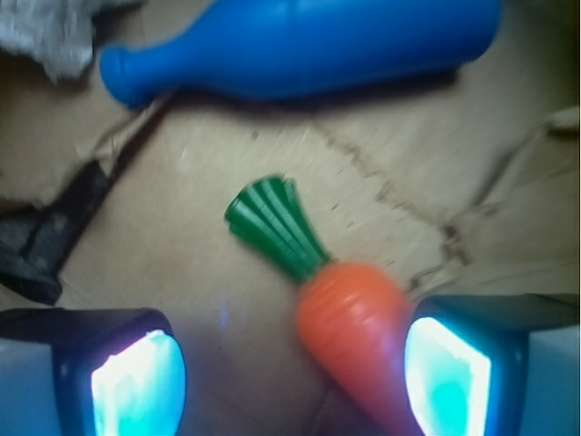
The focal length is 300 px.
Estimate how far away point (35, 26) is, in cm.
8.3
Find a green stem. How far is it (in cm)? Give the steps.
Pixel: (265, 215)
Opposite edges: (251, 184), (299, 282)
Size in the image = √((299 − 251)² + (282 − 184)²) = 109 px
Physical size ≈ 3.1 cm
Distance from the camera = focal length × physical size / size in the image = 300 × 3.1 / 109 = 8.5 cm
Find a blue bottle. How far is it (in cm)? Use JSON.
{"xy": [251, 49], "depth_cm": 7.5}
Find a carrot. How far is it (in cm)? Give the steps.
Pixel: (354, 313)
Opposite edges: (237, 196), (403, 372)
Size in the image = √((403 − 237)² + (372 − 196)²) = 242 px
Physical size ≈ 6.2 cm
Distance from the camera = focal length × physical size / size in the image = 300 × 6.2 / 242 = 7.7 cm
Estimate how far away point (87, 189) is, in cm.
9.4
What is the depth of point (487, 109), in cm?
9.3
